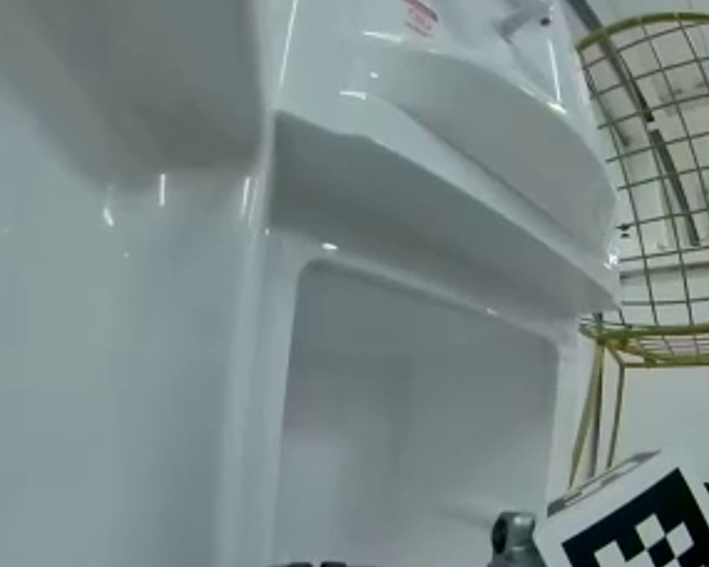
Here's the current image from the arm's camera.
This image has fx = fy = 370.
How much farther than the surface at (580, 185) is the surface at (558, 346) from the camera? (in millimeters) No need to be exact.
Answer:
79
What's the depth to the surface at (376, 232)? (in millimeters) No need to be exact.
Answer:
189
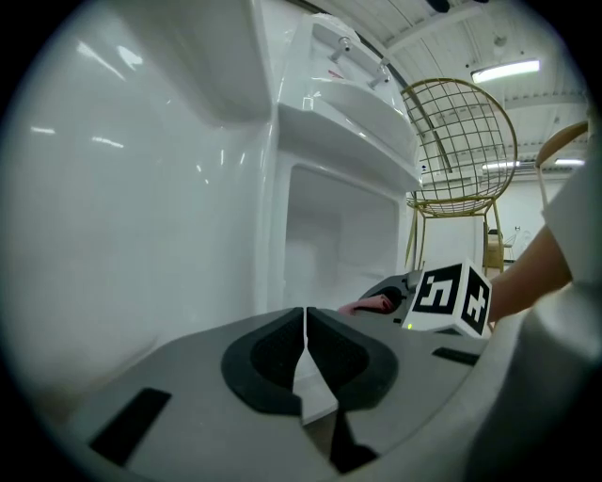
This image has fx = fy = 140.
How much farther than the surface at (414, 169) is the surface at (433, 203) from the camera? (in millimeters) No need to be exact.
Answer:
161
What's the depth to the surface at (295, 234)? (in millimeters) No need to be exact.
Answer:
327
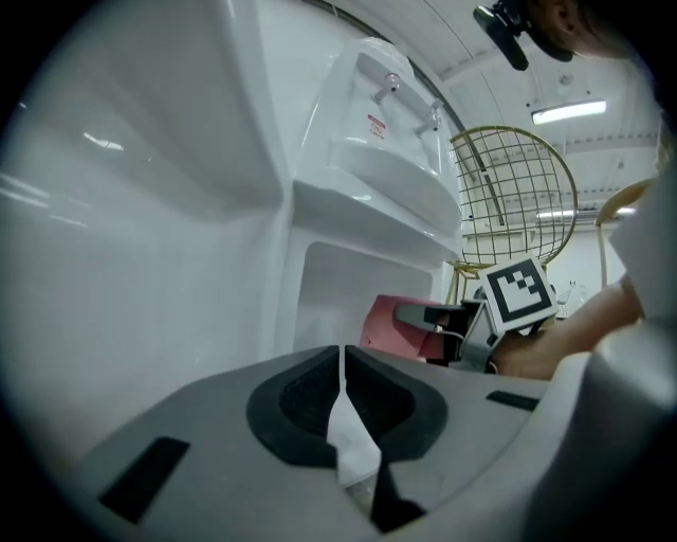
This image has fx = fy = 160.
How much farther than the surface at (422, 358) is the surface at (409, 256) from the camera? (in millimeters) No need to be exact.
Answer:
40
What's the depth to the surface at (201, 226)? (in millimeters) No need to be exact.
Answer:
71
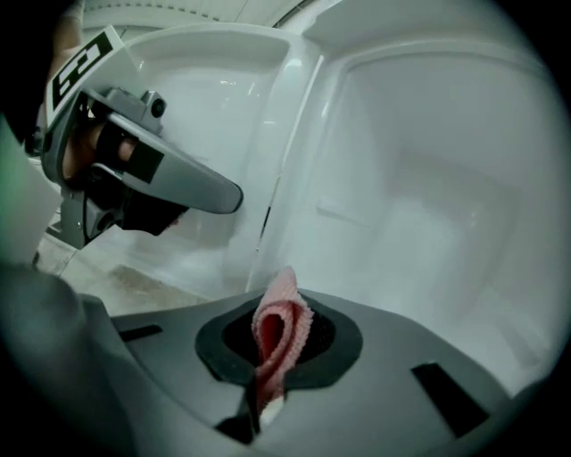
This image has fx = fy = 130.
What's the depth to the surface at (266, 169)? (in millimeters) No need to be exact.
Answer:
118
